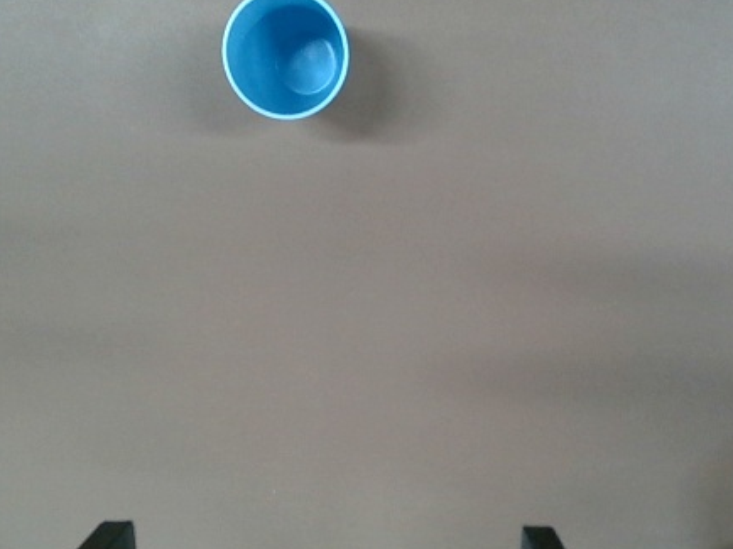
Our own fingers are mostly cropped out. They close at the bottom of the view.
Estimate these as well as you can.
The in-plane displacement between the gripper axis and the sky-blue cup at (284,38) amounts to 0.06 m left and 0.22 m up.
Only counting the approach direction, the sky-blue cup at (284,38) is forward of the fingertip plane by 0.35 m.
